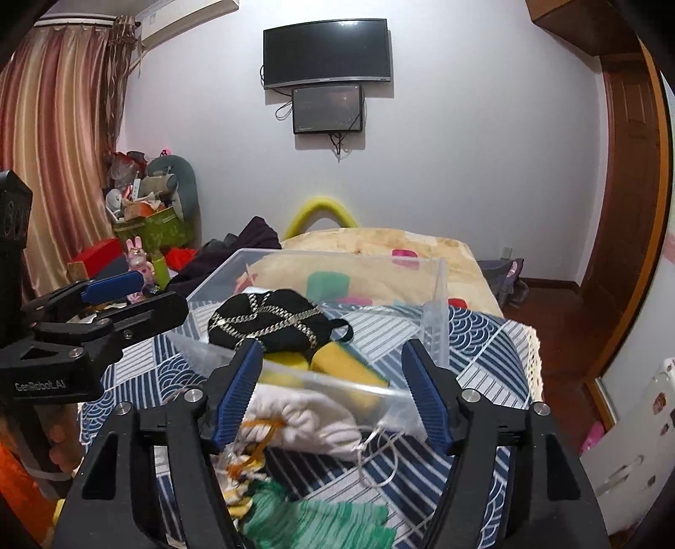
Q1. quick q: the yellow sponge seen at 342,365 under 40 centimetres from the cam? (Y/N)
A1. Y.

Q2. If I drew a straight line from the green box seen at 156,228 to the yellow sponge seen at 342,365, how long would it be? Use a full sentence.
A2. Taking depth into account, the green box seen at 156,228 and the yellow sponge seen at 342,365 are 161.9 centimetres apart.

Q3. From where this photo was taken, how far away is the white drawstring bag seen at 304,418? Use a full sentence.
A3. The camera sees the white drawstring bag seen at 304,418 at a depth of 13.7 centimetres.

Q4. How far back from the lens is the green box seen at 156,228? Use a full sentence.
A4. The green box seen at 156,228 lies at roughly 133.5 centimetres from the camera.

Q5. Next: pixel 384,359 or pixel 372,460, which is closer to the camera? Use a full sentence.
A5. Comparing pixel 384,359 and pixel 372,460, the smaller distance from the camera belongs to pixel 372,460.

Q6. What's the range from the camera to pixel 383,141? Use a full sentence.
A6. In camera coordinates, pixel 383,141 has a depth of 131.8 centimetres.

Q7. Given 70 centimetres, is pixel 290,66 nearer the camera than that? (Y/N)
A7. N.

